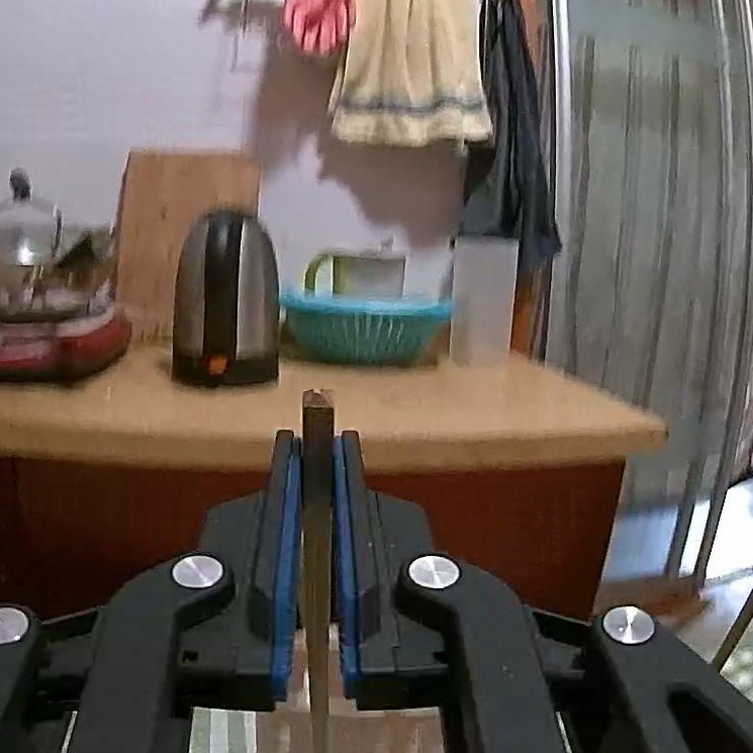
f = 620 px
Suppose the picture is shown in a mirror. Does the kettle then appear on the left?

No.

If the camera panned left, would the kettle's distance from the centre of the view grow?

No.

